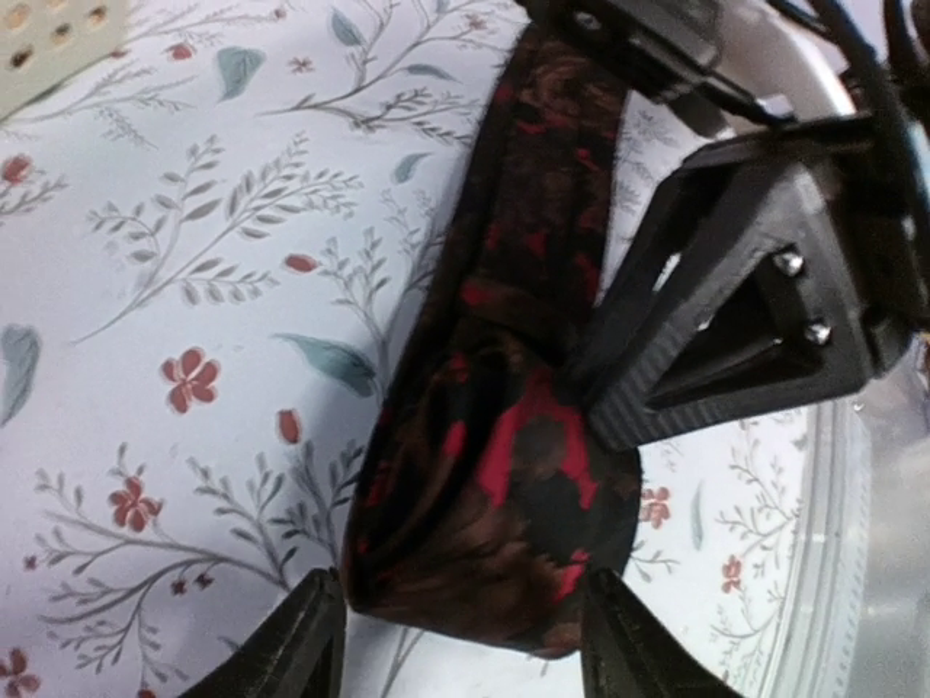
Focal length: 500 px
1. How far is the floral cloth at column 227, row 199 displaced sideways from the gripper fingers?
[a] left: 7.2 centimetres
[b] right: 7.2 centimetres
a
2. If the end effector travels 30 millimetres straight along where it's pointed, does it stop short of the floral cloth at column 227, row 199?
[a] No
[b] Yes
b
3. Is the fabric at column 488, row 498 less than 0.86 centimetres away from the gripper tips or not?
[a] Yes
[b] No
b
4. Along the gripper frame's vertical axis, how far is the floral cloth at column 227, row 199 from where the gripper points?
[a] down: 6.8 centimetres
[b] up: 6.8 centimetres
b
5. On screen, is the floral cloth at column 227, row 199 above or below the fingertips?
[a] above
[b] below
a
